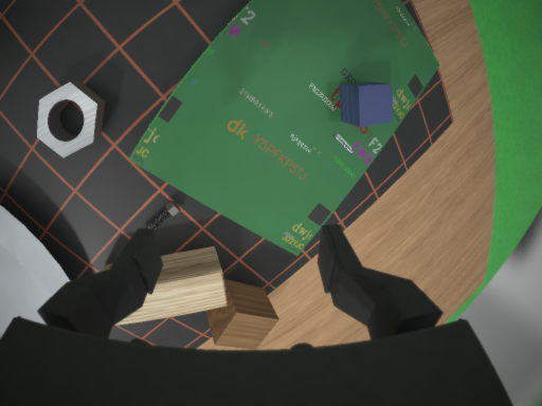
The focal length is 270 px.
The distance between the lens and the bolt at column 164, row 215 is 178 millimeters.
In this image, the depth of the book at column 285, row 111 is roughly 165 millimeters.
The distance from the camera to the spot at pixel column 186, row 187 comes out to 163 millimeters.
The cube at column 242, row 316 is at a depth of 197 millimeters.
